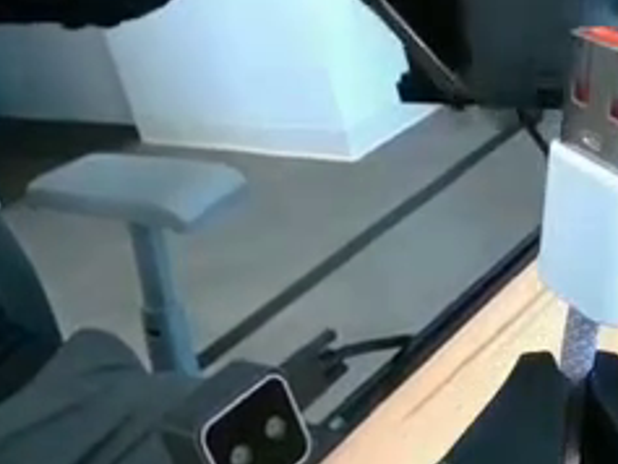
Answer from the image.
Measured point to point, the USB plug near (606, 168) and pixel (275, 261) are 2268 millimetres apart.
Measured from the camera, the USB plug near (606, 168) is 80 millimetres away.
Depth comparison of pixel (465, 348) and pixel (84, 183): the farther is pixel (84, 183).
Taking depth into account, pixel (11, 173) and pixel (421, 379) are 3245 millimetres apart.
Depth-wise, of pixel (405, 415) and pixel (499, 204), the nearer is pixel (405, 415).
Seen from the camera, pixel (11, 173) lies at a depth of 3436 millimetres.
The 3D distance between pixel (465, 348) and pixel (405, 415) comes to 52 millimetres.
